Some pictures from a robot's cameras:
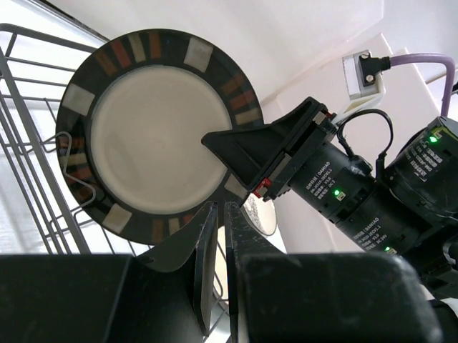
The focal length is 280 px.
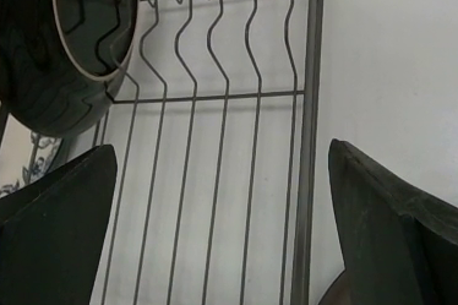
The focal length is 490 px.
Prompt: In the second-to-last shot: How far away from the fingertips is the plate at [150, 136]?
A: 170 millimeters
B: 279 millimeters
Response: A: 170 millimeters

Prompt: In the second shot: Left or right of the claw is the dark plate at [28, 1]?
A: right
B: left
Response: B: left

